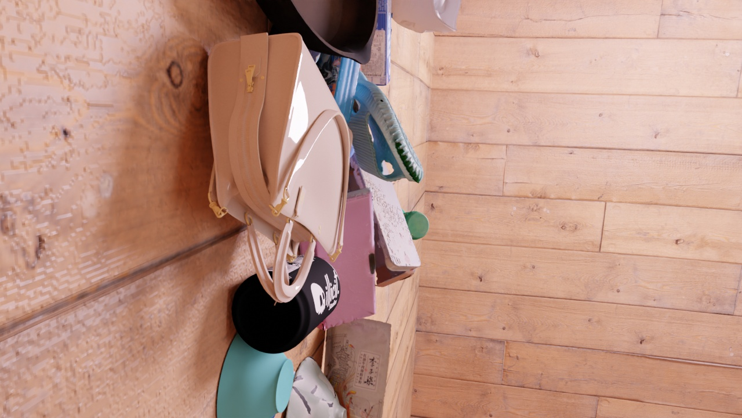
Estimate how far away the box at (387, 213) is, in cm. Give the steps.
Edges: (355, 155), (391, 284)
Actual size: about 20.5 cm
Apparent size = sqrt((391 - 355)^2 + (284 - 155)^2) = 134 px
Focal length: about 530 px
Depth = focal length * actual size / apparent size = 530 * 20.5 / 134 = 81.1 cm
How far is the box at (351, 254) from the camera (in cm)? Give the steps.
Edges: (349, 192), (351, 320)
Actual size: about 17.8 cm
Apparent size = sqrt((351 - 349)^2 + (320 - 192)^2) = 128 px
Depth = focal length * actual size / apparent size = 530 * 17.8 / 128 = 73.7 cm
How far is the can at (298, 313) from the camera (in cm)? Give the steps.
Edges: (232, 321), (340, 289)
Actual size: about 12.0 cm
Apparent size = sqrt((340 - 232)^2 + (321 - 289)^2) = 113 px
Depth = focal length * actual size / apparent size = 530 * 12.0 / 113 = 56.3 cm
